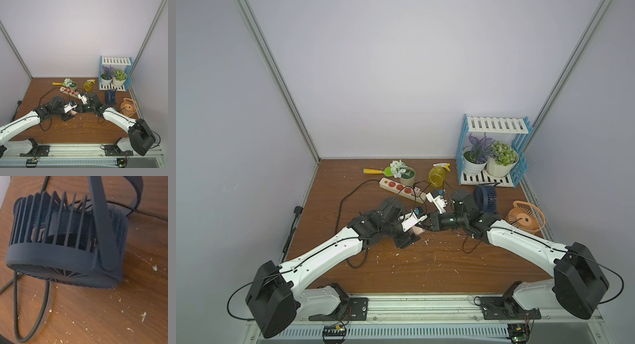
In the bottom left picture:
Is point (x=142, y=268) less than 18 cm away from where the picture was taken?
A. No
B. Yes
A.
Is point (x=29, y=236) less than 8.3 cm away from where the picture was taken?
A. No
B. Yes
A.
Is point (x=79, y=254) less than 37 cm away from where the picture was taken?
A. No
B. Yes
B.
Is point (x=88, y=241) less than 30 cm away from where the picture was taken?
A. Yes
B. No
A.
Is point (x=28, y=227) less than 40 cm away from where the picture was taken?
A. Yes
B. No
A.
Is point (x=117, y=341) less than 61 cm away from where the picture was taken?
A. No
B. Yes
B.
